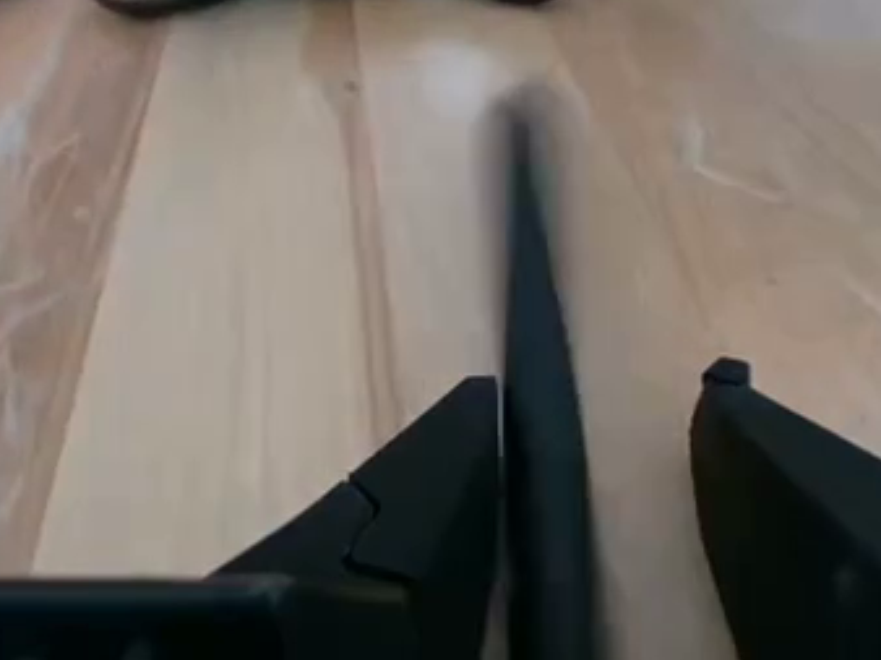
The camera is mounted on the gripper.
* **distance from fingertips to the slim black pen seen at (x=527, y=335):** 2 centimetres
